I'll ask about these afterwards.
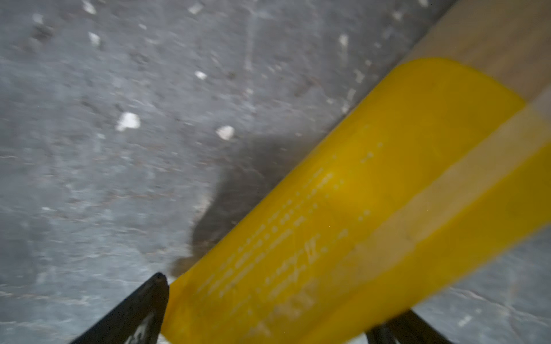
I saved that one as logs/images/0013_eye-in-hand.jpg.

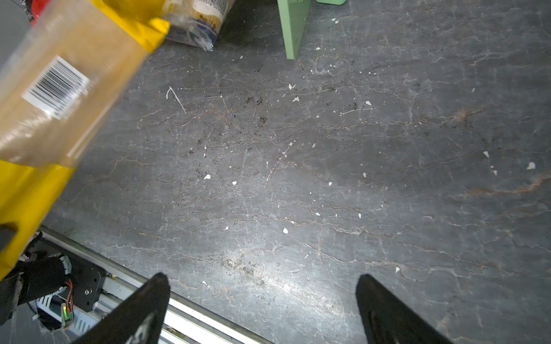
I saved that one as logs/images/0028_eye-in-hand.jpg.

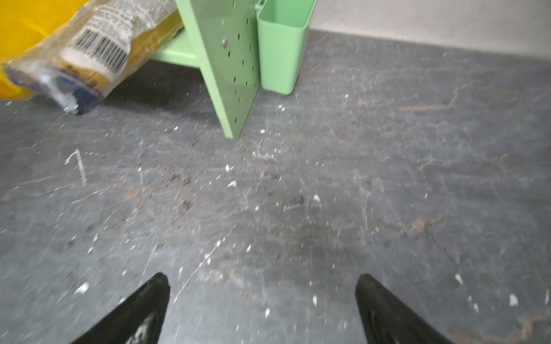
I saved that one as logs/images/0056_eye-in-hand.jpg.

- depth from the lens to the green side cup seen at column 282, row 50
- 24.9 centimeters
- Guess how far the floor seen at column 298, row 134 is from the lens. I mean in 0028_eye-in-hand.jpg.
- 31.6 centimeters
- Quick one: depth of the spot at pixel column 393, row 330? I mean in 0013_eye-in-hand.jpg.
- 7.1 centimeters
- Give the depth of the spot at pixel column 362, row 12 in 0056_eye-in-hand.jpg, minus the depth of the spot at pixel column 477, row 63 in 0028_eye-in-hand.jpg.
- 10.3 centimeters
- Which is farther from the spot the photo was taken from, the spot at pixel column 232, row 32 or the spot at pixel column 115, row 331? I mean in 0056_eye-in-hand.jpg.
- the spot at pixel column 232, row 32
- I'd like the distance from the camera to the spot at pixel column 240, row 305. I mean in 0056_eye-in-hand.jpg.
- 19.8 centimeters
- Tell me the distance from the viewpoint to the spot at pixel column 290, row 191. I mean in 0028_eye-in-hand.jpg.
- 30.6 centimeters
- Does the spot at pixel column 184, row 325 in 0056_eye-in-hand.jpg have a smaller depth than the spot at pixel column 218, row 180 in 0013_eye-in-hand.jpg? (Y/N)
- N
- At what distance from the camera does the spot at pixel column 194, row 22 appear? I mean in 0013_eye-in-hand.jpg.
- 8.6 centimeters
